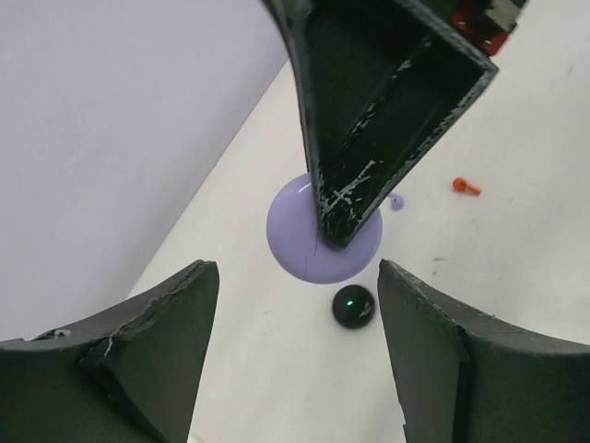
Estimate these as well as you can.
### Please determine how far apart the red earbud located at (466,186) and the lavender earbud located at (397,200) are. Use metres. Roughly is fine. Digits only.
0.08

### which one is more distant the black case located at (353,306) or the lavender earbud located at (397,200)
lavender earbud

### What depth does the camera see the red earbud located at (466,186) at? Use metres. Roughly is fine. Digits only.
0.41

